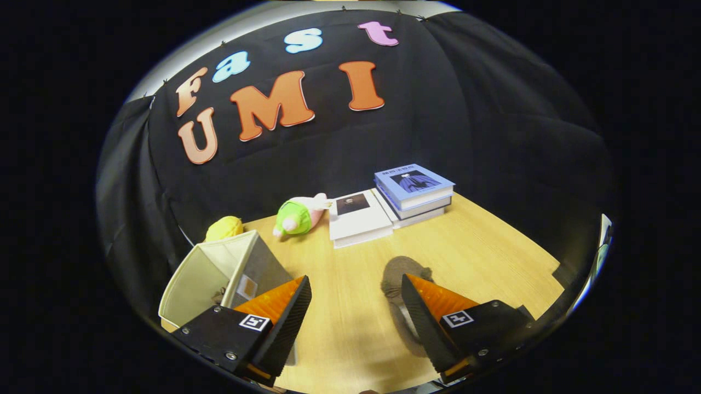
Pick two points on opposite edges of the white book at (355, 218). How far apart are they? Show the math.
Actual size ≈ 15.8 cm
Edge pixels: (329, 225), (384, 211)
Size in pixels = √((384 − 329)² + (225 − 211)²) = 57 px
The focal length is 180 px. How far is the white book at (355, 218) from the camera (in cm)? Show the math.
Depth = focal length × actual size / size in pixels = 180 × 15.8 / 57 = 49.9 cm
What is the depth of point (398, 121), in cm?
72.0
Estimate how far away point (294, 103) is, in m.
0.612
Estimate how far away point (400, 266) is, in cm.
26.7
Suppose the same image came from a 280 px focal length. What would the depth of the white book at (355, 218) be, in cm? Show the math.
Depth = focal length × actual size / size in pixels = 280 × 15.8 / 57 = 77.6 cm
